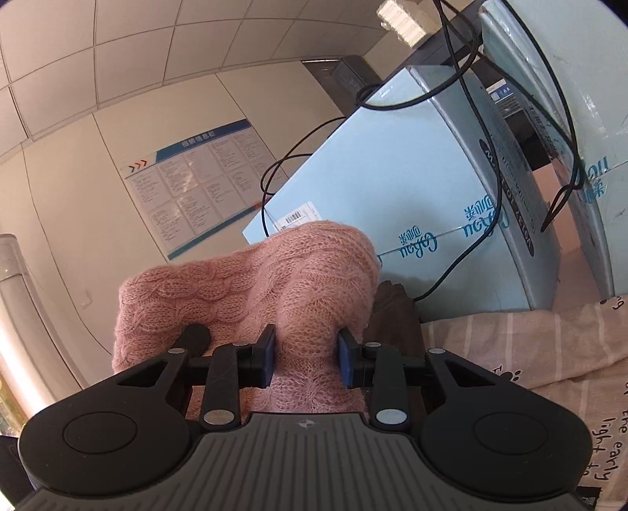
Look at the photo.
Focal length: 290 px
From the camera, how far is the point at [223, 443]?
0.05 m
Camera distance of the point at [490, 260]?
0.22 m
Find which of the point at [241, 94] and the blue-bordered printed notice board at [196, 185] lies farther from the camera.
the point at [241, 94]
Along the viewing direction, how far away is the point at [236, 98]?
2.30 m
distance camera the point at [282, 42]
2.31 m
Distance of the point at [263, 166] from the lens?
2.28 m
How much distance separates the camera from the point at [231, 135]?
2.19 m
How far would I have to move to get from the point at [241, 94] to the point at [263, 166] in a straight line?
0.80 m
